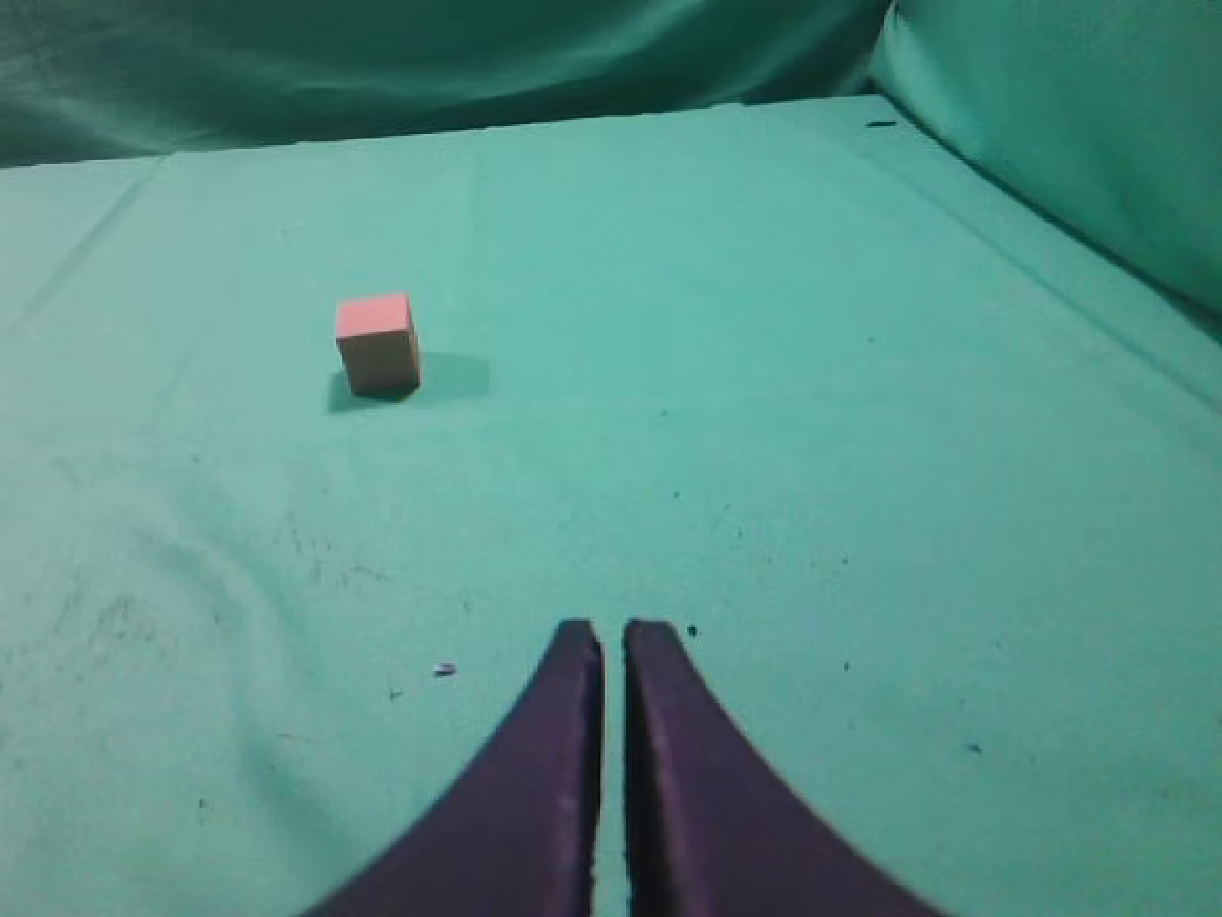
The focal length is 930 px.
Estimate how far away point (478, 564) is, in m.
0.321
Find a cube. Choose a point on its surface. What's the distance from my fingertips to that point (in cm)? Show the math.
Where the fingertips would meet: pixel (606, 620), depth ≈ 12.1 cm
Cube: pixel (375, 333), depth ≈ 39.4 cm
Forward = object depth − fingertip depth = 39.4 − 12.1 = 27.3 cm
Right of the fingertips ≈ -10.0 cm
Down from the fingertips ≈ -6.3 cm
Distance = √(forward² + right² + down²) = √(27.3² + (-10.0)² + (-6.3)²) = 29.7 cm
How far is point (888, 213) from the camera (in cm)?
50.3
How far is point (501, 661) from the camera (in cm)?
28.6
